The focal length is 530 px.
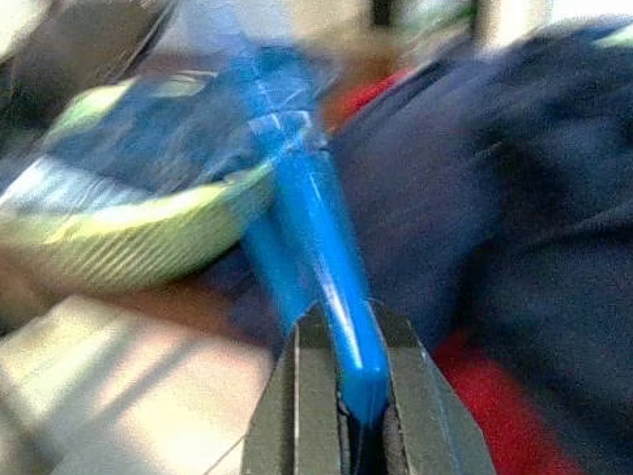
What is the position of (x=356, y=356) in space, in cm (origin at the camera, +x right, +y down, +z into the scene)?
(0.6, 1.8, 7.9)

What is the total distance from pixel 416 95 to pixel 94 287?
0.302 metres

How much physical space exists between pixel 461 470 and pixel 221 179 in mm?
338

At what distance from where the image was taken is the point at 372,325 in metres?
0.085

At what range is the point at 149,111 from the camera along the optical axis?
18.46 inches

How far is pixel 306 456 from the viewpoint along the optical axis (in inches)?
2.62

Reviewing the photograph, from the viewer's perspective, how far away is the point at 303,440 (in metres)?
0.068

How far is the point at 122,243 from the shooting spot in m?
0.377

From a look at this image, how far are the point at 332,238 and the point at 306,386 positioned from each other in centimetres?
3.5

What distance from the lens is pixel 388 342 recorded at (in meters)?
0.085

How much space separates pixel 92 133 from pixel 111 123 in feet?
0.063

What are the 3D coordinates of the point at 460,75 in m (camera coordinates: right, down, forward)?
(0.107, -0.122, 0.401)

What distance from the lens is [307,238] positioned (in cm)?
10.3

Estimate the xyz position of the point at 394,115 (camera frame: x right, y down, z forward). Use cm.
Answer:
(5.8, -9.2, 40.1)

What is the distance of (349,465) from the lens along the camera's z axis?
0.075 m

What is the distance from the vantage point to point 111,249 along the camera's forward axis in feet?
1.253

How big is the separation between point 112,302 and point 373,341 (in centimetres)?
41.3
